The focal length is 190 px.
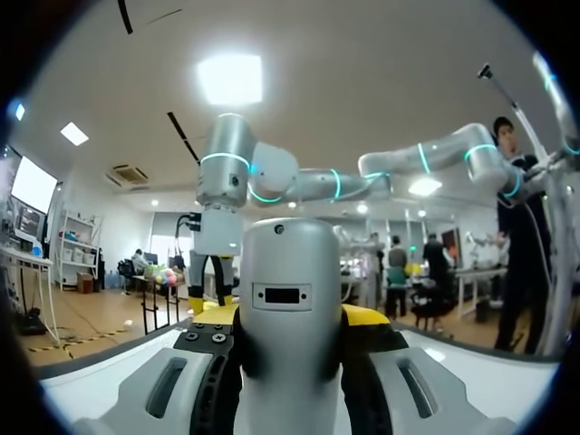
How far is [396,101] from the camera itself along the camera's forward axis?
5.332 ft

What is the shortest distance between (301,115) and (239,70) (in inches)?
37.97

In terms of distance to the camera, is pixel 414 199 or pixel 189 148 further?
pixel 414 199

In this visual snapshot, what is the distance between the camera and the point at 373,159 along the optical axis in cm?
52.2

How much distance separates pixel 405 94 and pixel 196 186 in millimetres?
3943

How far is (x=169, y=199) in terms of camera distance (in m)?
3.976

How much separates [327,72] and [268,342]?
2058 mm

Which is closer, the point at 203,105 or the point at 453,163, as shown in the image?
the point at 453,163

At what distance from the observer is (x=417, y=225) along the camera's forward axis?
445.6cm

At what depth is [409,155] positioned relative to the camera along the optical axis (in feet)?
1.529

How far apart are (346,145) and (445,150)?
2377mm

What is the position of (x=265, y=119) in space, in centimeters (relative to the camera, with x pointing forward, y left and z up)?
(208.2, 36.0, 128.8)

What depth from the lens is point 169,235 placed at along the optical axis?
177.61 inches

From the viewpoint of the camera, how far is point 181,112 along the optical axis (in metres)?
1.753

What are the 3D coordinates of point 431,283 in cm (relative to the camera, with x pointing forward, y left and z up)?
(163.0, -149.4, -64.2)

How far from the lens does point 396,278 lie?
6.823ft

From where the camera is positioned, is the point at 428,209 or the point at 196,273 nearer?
the point at 196,273

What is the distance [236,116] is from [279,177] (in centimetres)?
15.9

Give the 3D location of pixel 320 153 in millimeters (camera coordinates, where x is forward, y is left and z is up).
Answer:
(2790, -395, 1084)

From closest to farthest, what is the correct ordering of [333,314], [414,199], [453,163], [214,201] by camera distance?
[333,314], [214,201], [453,163], [414,199]

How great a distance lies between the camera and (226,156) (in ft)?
1.010

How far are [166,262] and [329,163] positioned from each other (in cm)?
473.9

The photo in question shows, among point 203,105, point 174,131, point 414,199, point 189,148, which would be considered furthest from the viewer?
point 414,199
